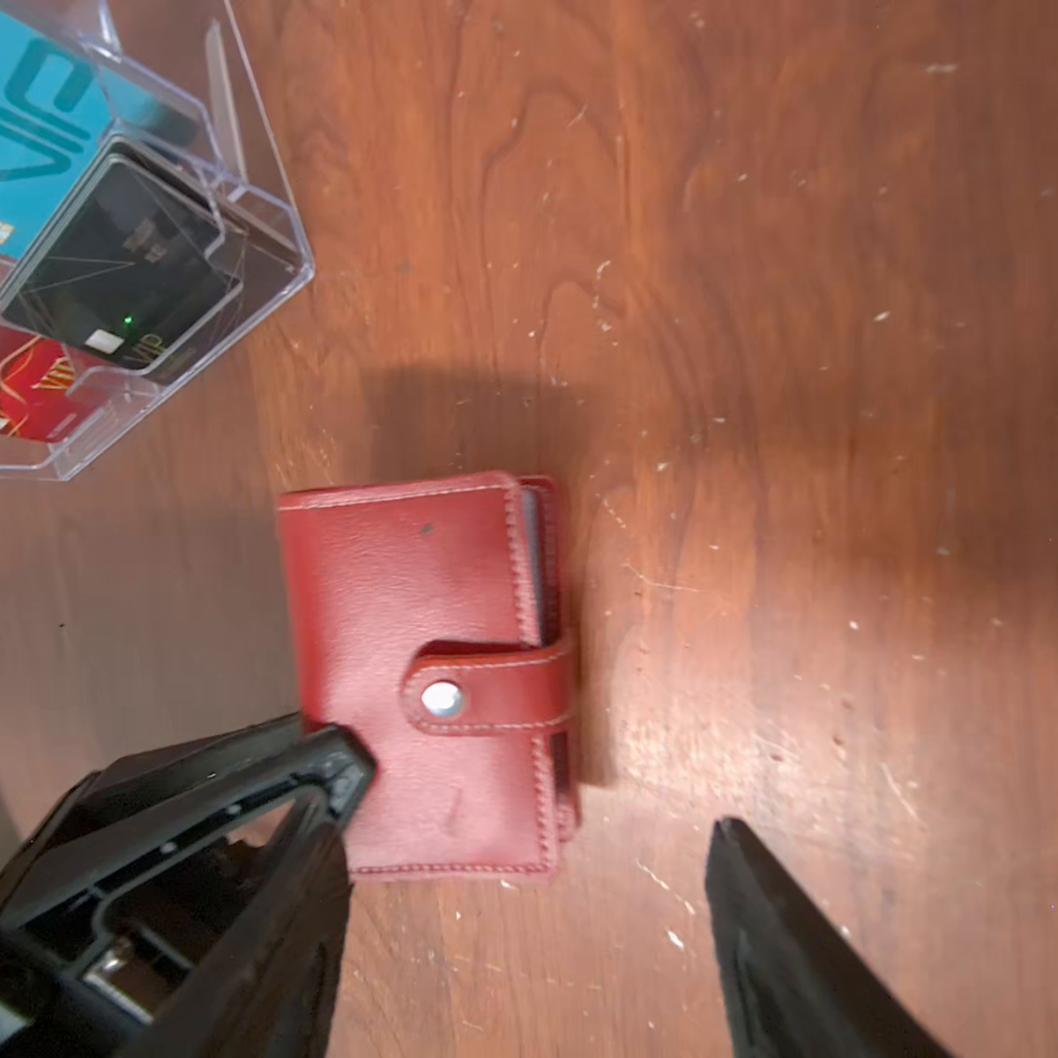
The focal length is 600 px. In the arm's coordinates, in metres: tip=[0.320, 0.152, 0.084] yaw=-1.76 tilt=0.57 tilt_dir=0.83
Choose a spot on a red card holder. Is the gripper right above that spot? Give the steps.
Red card holder: pixel (423, 570)
Going straight down, the gripper lands at: (658, 665)
Error right in the image ≈ -0.055 m
Error up in the image ≈ 0.025 m
Image right, in the arm's axes = (cos(yaw), sin(yaw)) = (cos(-1.76), sin(-1.76)) = (-0.188, -0.982)
Image up, in the arm's axes = (-sin(yaw), cos(yaw)) = (0.982, -0.188)
Move = error right × image right + error up × image up = -0.055 × (-0.188, -0.982) + 0.025 × (0.982, -0.188) = (0.035, 0.049) m
Target = tip + move = (0.320, 0.152) + (0.035, 0.049) = (0.355, 0.201) m
Distance to move = √(0.035² + 0.049²) = 0.060 m
Lined up (within 0.02 m)? 0.060 ≥ 0.02, so no
